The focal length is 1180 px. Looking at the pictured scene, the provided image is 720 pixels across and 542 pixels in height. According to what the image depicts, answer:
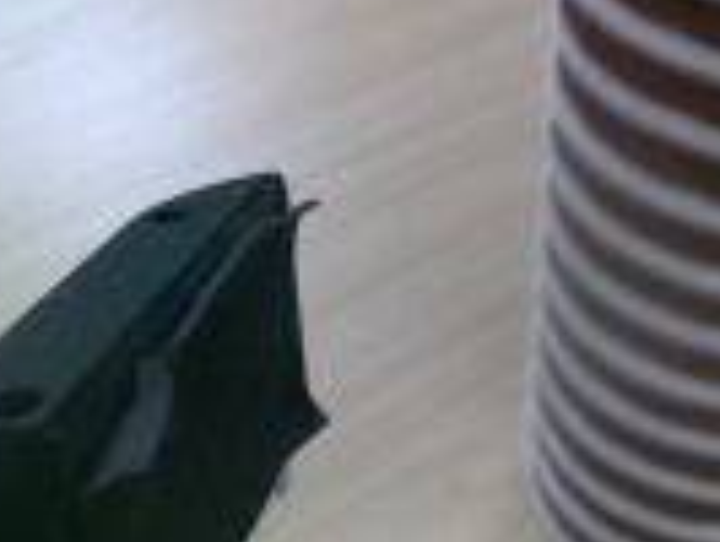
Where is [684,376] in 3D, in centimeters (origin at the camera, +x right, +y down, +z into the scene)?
(6.1, 2.0, 21.6)

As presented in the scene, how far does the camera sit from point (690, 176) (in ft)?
0.614

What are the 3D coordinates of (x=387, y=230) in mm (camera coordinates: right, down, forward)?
(9, -13, 365)

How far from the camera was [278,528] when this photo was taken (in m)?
0.292

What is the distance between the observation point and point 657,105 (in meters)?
0.183

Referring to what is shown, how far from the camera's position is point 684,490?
9.34 inches

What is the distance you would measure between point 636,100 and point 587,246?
39 millimetres

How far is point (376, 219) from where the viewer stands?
0.369 metres

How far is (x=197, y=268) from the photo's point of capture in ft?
0.286

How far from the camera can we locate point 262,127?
0.405 m

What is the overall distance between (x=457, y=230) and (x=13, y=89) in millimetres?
164

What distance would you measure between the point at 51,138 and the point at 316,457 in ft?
0.523

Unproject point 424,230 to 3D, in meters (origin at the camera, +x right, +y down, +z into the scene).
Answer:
(0.021, -0.013, 0.364)

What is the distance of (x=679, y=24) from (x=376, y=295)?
185 mm

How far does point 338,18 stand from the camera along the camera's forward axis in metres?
0.454

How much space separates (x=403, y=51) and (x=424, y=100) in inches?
1.26

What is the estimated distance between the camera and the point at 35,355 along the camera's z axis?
0.253ft
